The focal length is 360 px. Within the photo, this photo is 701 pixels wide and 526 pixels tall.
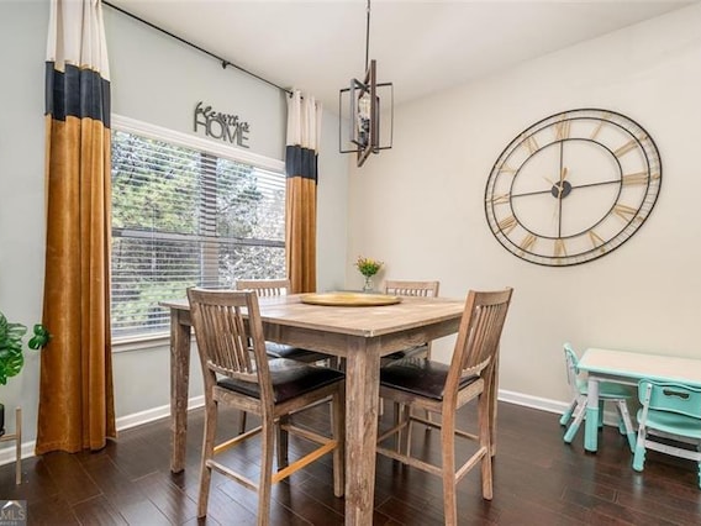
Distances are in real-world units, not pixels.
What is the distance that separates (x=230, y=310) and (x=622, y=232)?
2.69m

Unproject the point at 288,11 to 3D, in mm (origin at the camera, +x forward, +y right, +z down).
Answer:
(2417, -420, -1684)

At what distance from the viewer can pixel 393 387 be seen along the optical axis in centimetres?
166

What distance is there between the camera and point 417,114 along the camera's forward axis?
367cm

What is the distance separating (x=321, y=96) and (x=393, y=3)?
1437mm

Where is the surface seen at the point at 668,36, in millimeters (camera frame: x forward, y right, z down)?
(2447, 2115, -1509)

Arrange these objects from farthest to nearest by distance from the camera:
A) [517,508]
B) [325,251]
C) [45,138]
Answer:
[325,251] → [45,138] → [517,508]

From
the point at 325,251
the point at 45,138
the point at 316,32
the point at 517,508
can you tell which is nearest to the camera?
the point at 517,508

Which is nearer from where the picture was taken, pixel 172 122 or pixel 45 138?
pixel 45 138

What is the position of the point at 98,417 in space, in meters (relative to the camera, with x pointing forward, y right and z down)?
(2.12, -1.50, 0.92)

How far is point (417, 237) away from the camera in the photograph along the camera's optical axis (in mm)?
3657

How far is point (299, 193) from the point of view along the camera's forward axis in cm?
345

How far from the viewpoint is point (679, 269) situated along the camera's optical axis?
240 centimetres

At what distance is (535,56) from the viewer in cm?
293

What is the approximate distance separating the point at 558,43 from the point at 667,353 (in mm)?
2350

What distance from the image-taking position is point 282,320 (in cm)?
145

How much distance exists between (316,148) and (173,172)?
1.43 meters

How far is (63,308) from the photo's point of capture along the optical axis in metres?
2.04

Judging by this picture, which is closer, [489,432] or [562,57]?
[489,432]

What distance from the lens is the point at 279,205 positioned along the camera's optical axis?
11.6 feet

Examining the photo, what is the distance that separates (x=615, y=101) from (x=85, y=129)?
3.52 metres

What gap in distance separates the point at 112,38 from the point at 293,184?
165cm
